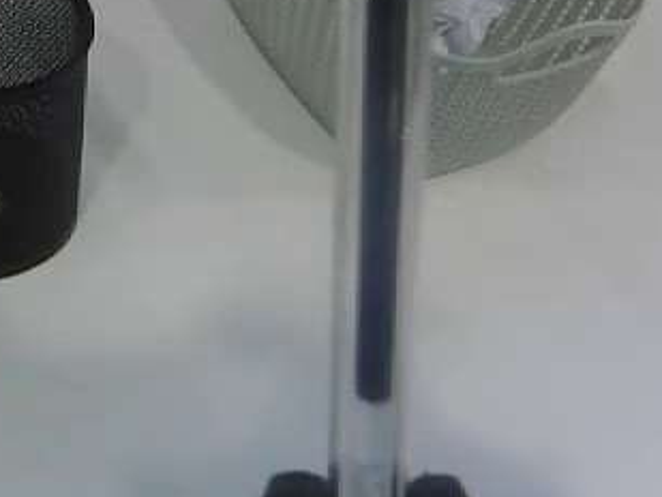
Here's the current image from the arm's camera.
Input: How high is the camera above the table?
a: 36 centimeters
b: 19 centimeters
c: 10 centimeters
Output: a
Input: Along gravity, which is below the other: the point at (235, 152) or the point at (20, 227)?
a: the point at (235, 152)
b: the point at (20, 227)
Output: a
